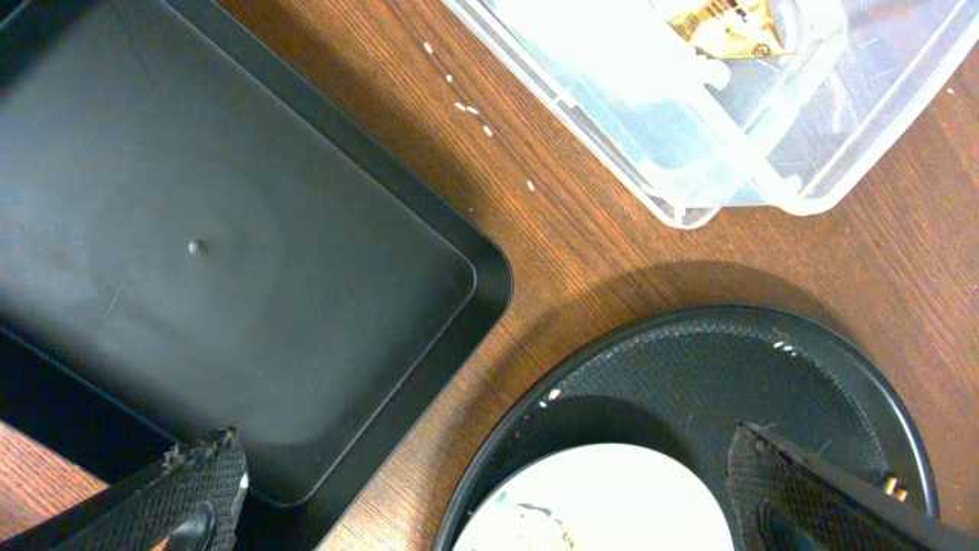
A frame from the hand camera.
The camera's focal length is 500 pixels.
Which direction, right or left, would you tug the small black tray at column 201, row 262 to get it nearer the middle of the image?
right
Would panning the wrist camera slightly left bring the small black tray at column 201, row 262 nearer the image centre?
yes
